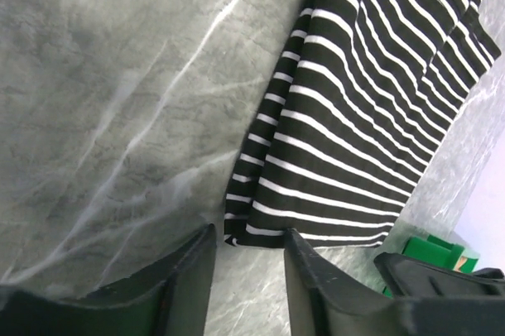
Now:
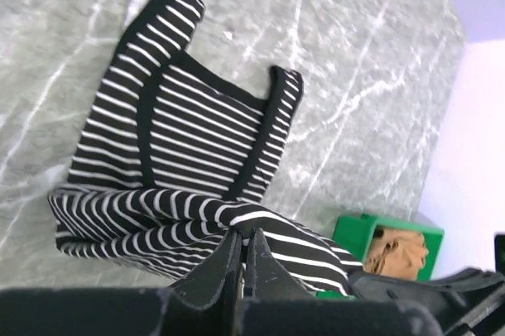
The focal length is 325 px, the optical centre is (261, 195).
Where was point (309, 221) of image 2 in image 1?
[390, 243]
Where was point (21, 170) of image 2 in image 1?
[141, 174]
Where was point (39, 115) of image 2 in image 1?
[186, 80]
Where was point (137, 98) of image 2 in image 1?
moved
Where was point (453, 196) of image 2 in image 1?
[494, 220]
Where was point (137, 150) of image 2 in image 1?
moved
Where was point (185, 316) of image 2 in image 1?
on the gripper
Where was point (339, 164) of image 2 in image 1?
[428, 180]
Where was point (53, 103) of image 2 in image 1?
[210, 60]
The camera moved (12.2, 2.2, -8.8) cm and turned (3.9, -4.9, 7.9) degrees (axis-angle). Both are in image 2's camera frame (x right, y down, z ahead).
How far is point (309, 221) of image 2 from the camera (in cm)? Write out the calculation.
Match in image 1: (390, 243)
Lens distortion: small
Without the rotation = (390, 243) rotated by (-3.9, 4.9, -7.9) degrees = (432, 247)
Parallax in x = 432 - 309 = 123 px
Pixels from centre = 432 - 261 = 171 px
Depth = (focal length * move right - pixels from centre * move ahead) / parallax = (325 * 12.2 - 171 * (-8.8)) / 123 = (3965 - (-1504.8)) / 123 = 5469.8 / 123 = 44.5 cm
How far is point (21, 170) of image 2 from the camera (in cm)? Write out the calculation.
Match in image 1: (141, 174)
Lens distortion: small
Without the rotation = (141, 174) rotated by (-3.9, 4.9, -7.9) degrees = (171, 211)
Parallax in x = 171 - 21 = 150 px
Pixels from centre = 171 - 261 = -90 px
Depth = (focal length * move right - pixels from centre * move ahead) / parallax = (325 * 12.2 - (-90) * (-8.8)) / 150 = (3965 - 792) / 150 = 3173 / 150 = 21.2 cm
